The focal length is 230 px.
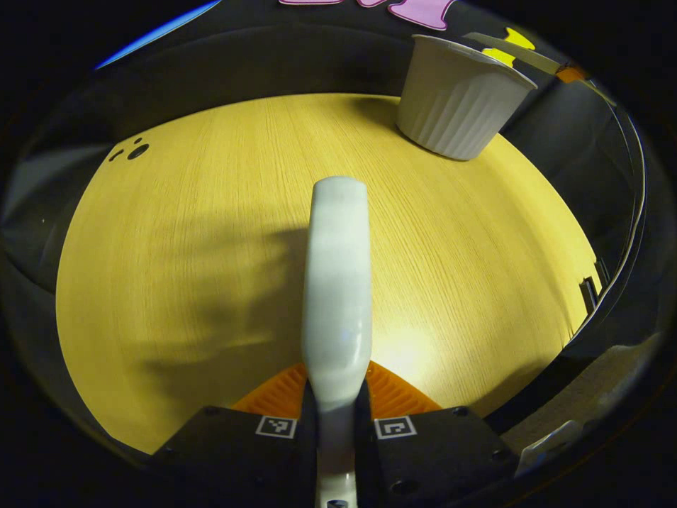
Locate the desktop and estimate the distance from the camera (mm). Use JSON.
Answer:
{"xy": [198, 233], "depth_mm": 203}

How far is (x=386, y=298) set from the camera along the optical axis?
0.668ft

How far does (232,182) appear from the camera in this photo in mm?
235

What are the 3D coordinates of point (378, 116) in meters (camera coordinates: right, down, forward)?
(0.077, -0.293, 0.346)

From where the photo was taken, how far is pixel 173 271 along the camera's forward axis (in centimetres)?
18.2

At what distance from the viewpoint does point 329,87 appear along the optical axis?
1.175 ft

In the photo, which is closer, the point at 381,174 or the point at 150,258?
the point at 150,258

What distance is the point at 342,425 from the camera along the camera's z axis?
8.3 cm

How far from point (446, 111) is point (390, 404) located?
362 millimetres

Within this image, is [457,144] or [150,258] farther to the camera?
[457,144]

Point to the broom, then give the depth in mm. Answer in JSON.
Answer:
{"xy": [337, 283], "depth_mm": 103}

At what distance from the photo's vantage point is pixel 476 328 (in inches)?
7.78

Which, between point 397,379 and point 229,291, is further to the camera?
point 229,291

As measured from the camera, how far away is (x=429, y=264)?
223 mm

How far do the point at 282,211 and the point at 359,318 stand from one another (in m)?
0.17

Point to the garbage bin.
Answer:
(461, 98)

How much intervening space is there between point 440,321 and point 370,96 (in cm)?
52.1

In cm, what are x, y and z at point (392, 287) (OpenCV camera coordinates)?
(5.1, 3.6, 20.8)

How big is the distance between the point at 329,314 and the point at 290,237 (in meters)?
0.13

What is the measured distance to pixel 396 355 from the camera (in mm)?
180
